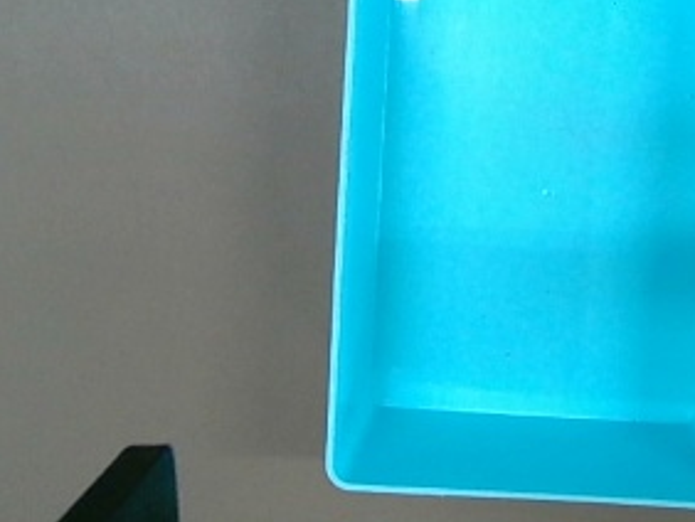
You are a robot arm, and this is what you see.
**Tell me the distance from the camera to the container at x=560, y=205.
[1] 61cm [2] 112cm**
[1]

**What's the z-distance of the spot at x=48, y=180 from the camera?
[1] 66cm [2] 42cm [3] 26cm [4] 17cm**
[1]

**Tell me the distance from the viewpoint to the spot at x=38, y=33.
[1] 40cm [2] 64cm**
[2]

